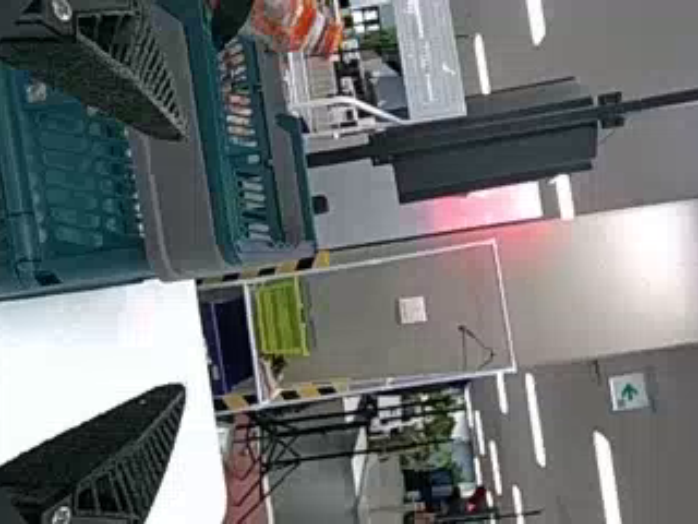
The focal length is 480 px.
What is the distance between the camera and point <304, 322>? Roughly is fine. Don't use digits.
two hundred eleven centimetres

Is it the basket at <267, 186> or point <452, 343> that's closer to the camera?
the basket at <267, 186>

Give me the range from the camera to point <371, 330>. Roughly is fine. Don't use digits.
two hundred thirty-five centimetres

